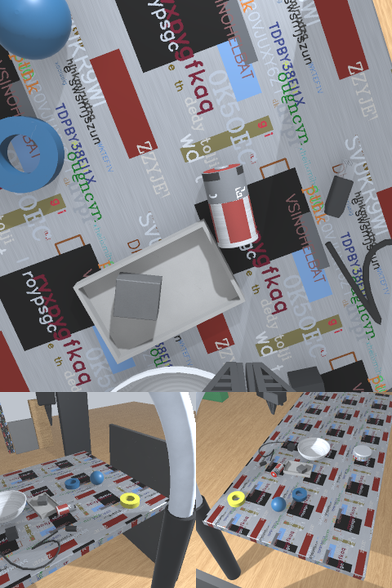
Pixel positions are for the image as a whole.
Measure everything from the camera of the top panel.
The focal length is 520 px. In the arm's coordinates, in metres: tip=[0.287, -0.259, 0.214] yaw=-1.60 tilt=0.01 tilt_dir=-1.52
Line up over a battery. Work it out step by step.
Battery: at (230, 206)
Spot straight below the gripper: (219, 208)
Gap right in the picture ≈ 0.009 m
Gap up in the picture ≈ 0.002 m
Picture right, in the arm's axes = (cos(yaw), sin(yaw)) = (cos(-1.60), sin(-1.60)) = (-0.029, -1.000)
Picture up, in the arm's axes = (-sin(yaw), cos(yaw)) = (1.000, -0.029)
Move = gap right * picture right + gap up * picture up = 0.009 * (-0.029, -1.000) + 0.002 * (1.000, -0.029) = (0.002, -0.009) m
Target = tip + move = (0.287, -0.259) + (0.002, -0.009) = (0.289, -0.268) m
Distance to move = sqrt(0.002^2 + (-0.009)^2) = 0.009 m
Lined up before moving (within 0.02 m)? 0.009 < 0.02, so yes
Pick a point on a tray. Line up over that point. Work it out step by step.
Tray: at (182, 296)
Spot straight below the gripper: (219, 208)
Gap right in the picture ≈ -0.030 m
Gap up in the picture ≈ -0.081 m
Picture right, in the arm's axes = (cos(yaw), sin(yaw)) = (cos(-1.60), sin(-1.60)) = (-0.029, -1.000)
Picture up, in the arm's axes = (-sin(yaw), cos(yaw)) = (1.000, -0.029)
Move = gap right * picture right + gap up * picture up = -0.030 * (-0.029, -1.000) + (-0.081) * (1.000, -0.029) = (-0.080, 0.032) m
Target = tip + move = (0.287, -0.259) + (-0.080, 0.032) = (0.207, -0.227) m
Distance to move = sqrt((-0.080)^2 + 0.032^2) = 0.086 m
Lined up before moving (within 0.02 m)? 0.086 >= 0.02, so no
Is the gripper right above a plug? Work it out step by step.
Plug: at (341, 189)
Spot straight below the gripper: (219, 208)
Gap right in the picture ≈ 0.098 m
Gap up in the picture ≈ 0.014 m
Picture right, in the arm's axes = (cos(yaw), sin(yaw)) = (cos(-1.60), sin(-1.60)) = (-0.029, -1.000)
Picture up, in the arm's axes = (-sin(yaw), cos(yaw)) = (1.000, -0.029)
Move = gap right * picture right + gap up * picture up = 0.098 * (-0.029, -1.000) + 0.014 * (1.000, -0.029) = (0.011, -0.098) m
Target = tip + move = (0.287, -0.259) + (0.011, -0.098) = (0.298, -0.357) m
Distance to move = sqrt(0.011^2 + (-0.098)^2) = 0.099 m
Lined up (within 0.02 m)? 0.099 >= 0.02, so no
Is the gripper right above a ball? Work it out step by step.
Ball: at (30, 26)
Spot straight below the gripper: (219, 208)
Gap right in the picture ≈ -0.130 m
Gap up in the picture ≈ 0.128 m
Picture right, in the arm's axes = (cos(yaw), sin(yaw)) = (cos(-1.60), sin(-1.60)) = (-0.029, -1.000)
Picture up, in the arm's axes = (-sin(yaw), cos(yaw)) = (1.000, -0.029)
Move = gap right * picture right + gap up * picture up = -0.130 * (-0.029, -1.000) + 0.128 * (1.000, -0.029) = (0.132, 0.126) m
Target = tip + move = (0.287, -0.259) + (0.132, 0.126) = (0.419, -0.133) m
Distance to move = sqrt(0.132^2 + 0.126^2) = 0.182 m
Lined up (within 0.02 m)? 0.182 >= 0.02, so no
